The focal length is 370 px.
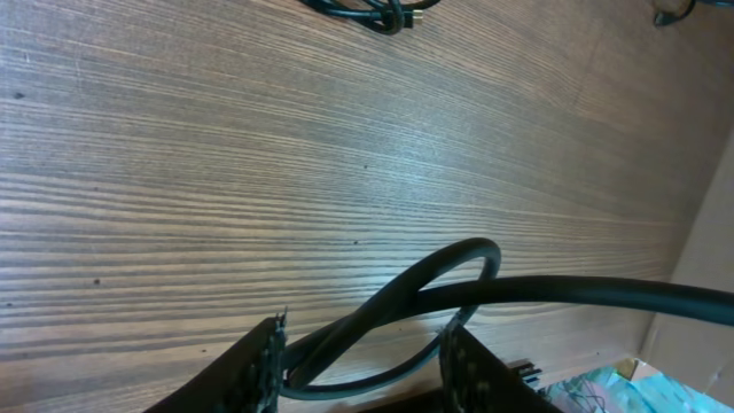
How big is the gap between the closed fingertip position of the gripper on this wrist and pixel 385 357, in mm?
313

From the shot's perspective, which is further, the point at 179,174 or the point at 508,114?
the point at 508,114

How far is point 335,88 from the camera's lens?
27.3 centimetres

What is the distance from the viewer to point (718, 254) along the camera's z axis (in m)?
0.659

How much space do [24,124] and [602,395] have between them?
2609 mm

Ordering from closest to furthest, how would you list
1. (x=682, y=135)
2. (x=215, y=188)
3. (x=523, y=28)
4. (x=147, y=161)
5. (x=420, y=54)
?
(x=147, y=161), (x=215, y=188), (x=420, y=54), (x=523, y=28), (x=682, y=135)

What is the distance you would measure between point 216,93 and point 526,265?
1.309 ft

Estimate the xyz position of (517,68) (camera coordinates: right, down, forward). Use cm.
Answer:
(14.5, -13.5, 35.7)

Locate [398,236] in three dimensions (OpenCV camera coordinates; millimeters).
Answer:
(28, 27, 344)

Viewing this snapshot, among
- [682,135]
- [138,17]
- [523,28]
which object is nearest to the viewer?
[138,17]

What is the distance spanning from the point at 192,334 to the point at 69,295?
8.2 centimetres

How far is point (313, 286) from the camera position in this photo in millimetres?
315

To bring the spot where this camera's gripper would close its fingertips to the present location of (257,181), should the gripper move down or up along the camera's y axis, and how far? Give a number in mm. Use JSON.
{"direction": "up", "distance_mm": 52}

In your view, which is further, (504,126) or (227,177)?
(504,126)

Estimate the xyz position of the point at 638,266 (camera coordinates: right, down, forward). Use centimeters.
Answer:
(45.8, 10.0, 62.4)

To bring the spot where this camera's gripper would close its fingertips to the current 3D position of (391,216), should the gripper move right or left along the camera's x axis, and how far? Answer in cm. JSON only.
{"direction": "right", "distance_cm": 2.2}

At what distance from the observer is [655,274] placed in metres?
0.671

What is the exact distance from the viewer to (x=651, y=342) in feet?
2.415

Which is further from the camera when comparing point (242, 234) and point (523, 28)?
point (523, 28)

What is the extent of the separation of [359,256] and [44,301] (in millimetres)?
217

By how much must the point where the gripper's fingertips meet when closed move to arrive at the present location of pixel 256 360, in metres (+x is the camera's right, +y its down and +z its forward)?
(-0.021, -0.004, -0.023)

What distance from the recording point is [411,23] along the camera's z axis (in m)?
0.267

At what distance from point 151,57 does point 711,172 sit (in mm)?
866

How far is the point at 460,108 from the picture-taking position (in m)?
0.337

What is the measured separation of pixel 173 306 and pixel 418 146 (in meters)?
0.228

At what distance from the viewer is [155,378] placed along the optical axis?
0.884 feet

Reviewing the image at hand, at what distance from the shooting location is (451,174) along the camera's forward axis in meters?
0.355
